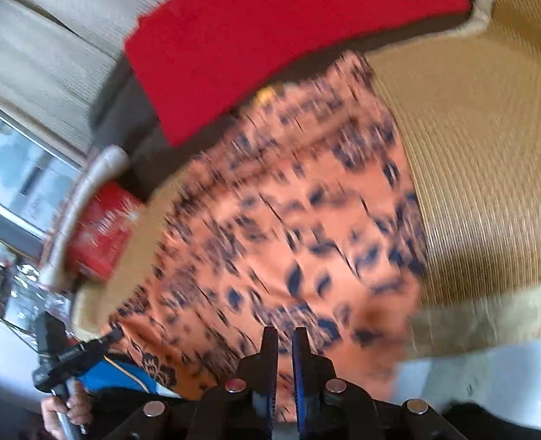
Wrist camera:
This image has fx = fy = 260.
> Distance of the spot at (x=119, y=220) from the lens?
82 centimetres
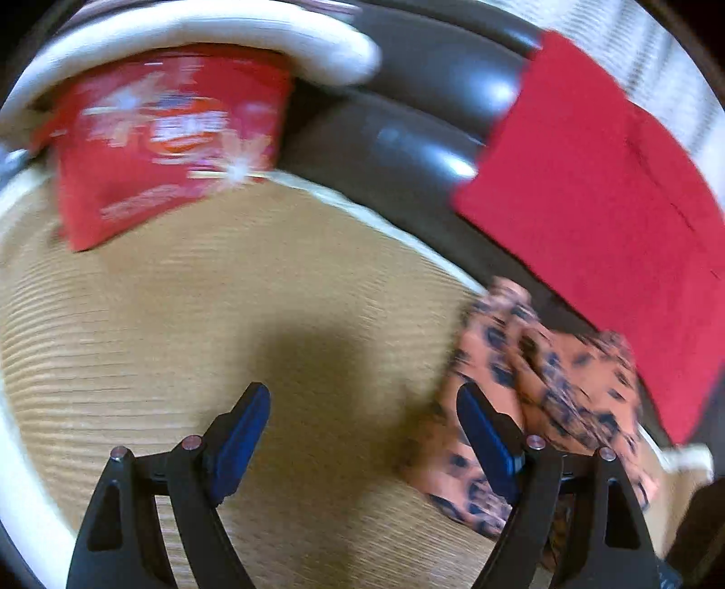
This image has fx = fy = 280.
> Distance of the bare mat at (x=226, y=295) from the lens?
21 centimetres
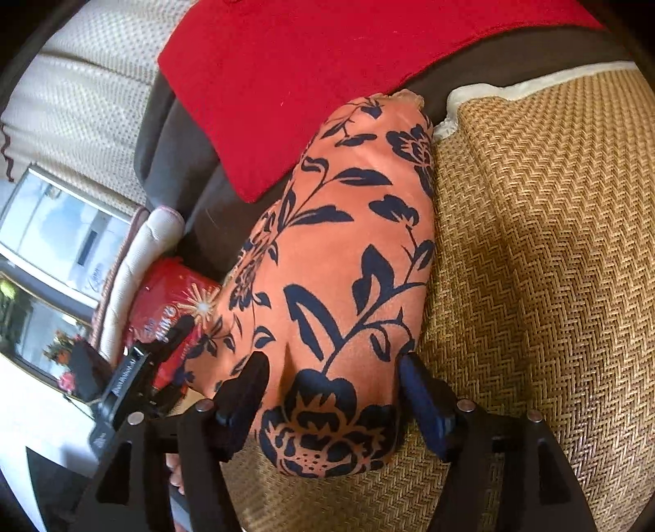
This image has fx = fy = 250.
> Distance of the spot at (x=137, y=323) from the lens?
44 centimetres
